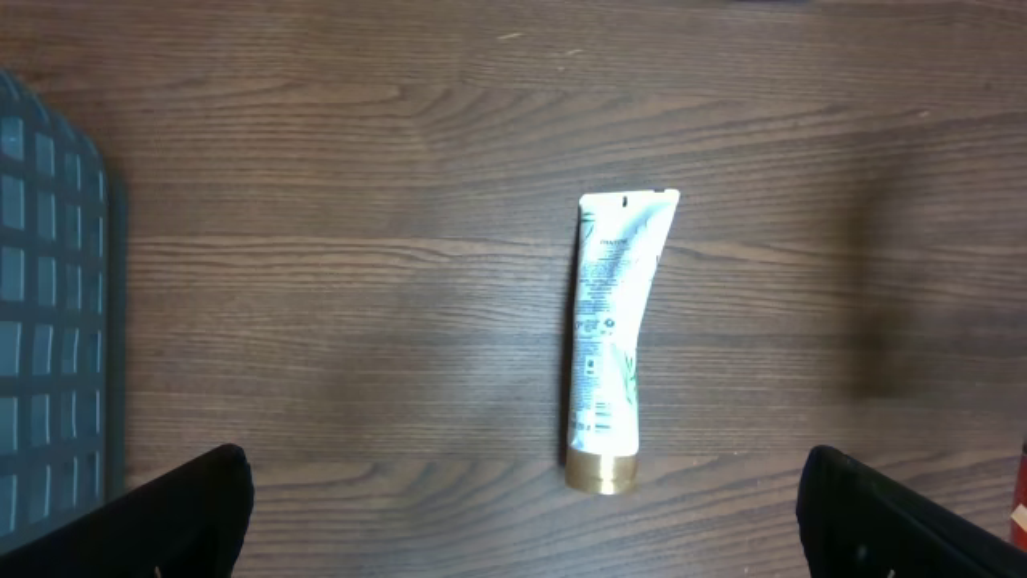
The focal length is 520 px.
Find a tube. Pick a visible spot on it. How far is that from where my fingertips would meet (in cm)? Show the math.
Where the fingertips would meet: pixel (510, 475), depth ~ 9.5 cm
Tube: pixel (626, 217), depth ~ 37.3 cm
Ahead = object depth - fingertip depth = 37.3 - 9.5 = 27.8 cm
Right of the fingertips ~ 8.0 cm
Down from the fingertips ~ -8.6 cm
Straight-line distance = sqrt(ahead**2 + right**2 + down**2) = sqrt(27.8**2 + 8.0**2 + (-8.6)**2) = 30.2 cm
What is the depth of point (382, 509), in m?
0.37
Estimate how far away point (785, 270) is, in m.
0.41
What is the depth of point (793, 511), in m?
0.39
